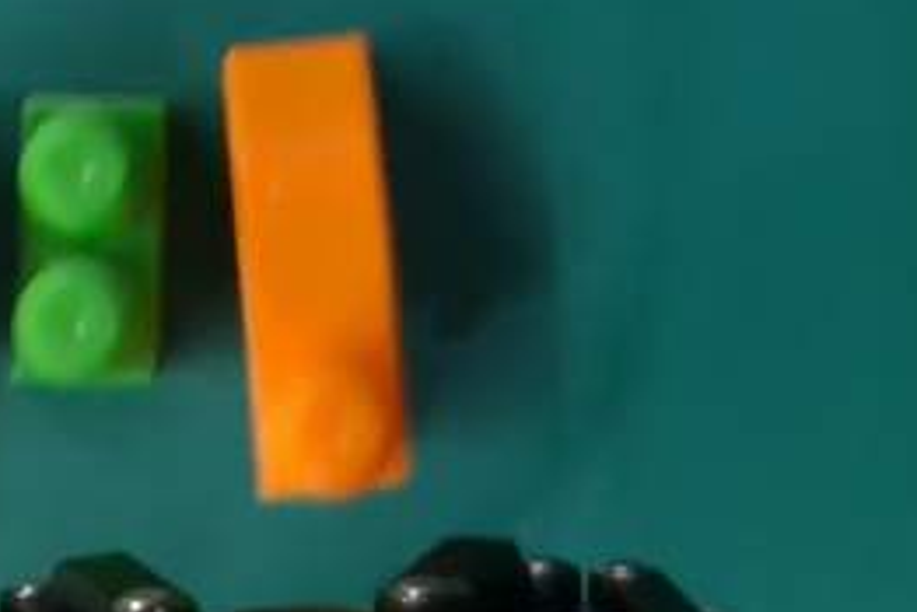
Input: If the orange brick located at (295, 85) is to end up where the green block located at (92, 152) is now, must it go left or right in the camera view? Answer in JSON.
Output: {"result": "left"}
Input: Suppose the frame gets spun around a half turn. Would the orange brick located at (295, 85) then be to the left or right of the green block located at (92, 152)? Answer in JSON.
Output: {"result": "left"}
